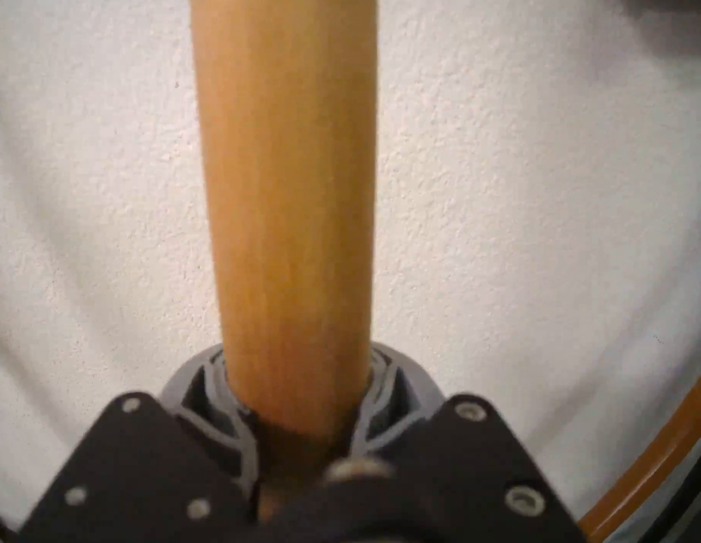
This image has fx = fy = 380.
- I want to know how far the surface at x=553, y=385 is from the surface at x=16, y=290.
- They're about 45.8 cm apart.
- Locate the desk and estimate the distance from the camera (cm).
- I can't find the desk in this picture.
- Compare the depth of the surface at x=543, y=78 and the surface at x=210, y=343. Which is farther?
- I'd go with the surface at x=210, y=343.
- Give the pixel coordinates of the thick yellow-tan dowel.
- x=279, y=122
